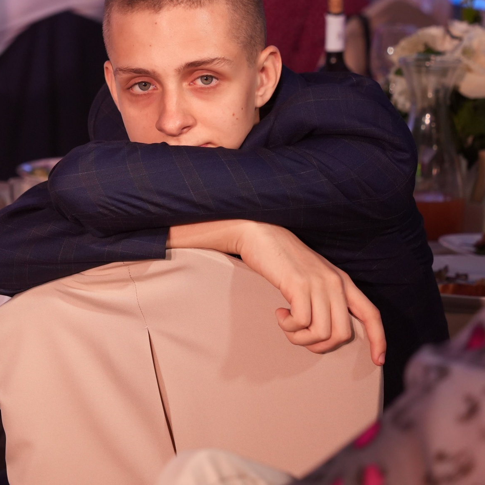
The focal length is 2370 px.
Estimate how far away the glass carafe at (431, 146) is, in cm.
354.7
